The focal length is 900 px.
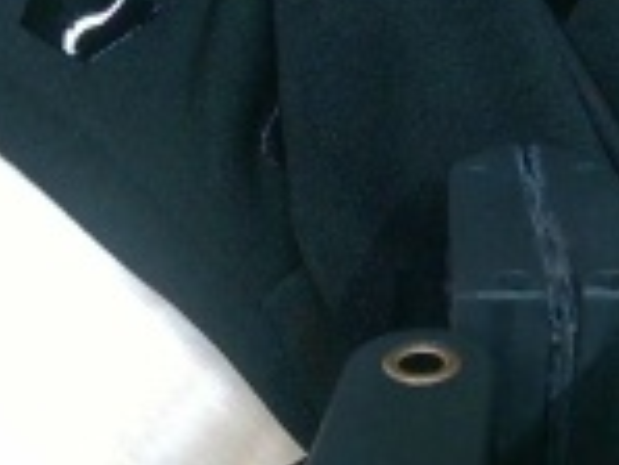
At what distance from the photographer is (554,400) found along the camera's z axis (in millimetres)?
80

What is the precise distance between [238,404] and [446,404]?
38 millimetres

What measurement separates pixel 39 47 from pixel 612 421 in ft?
0.263

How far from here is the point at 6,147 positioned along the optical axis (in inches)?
4.36

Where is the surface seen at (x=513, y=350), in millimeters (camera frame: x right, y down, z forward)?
(19, 11, 80)

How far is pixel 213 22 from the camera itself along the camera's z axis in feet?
0.373

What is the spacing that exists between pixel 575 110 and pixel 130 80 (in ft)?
0.175

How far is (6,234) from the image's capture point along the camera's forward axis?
11.7 cm

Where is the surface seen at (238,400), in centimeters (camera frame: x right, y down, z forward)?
(-0.7, 1.9, 10.2)

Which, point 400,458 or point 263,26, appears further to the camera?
point 263,26

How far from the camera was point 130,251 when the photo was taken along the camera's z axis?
105mm

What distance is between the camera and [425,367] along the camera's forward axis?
7.6 centimetres

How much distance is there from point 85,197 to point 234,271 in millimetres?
19

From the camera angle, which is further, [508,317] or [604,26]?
[604,26]

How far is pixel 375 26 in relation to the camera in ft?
0.374

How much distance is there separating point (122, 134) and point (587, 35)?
0.194 ft

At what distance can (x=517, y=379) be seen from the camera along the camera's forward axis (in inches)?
3.17

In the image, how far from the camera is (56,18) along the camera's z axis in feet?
0.381

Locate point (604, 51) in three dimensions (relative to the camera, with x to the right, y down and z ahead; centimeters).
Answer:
(3.8, -2.3, 11.1)

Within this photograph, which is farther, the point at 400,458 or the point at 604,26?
the point at 604,26

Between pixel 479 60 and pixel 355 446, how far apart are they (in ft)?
0.199
